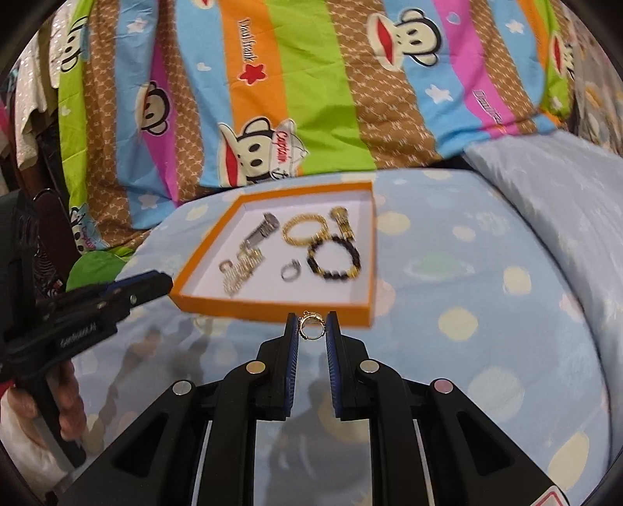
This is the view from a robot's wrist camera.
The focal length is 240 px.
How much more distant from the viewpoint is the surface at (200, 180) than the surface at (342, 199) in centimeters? 20.2 cm
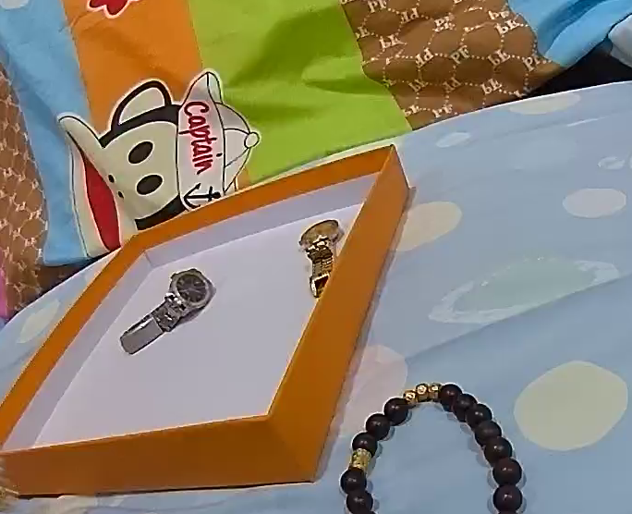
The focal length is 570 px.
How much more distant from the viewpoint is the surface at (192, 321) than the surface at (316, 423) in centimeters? 12.9 cm
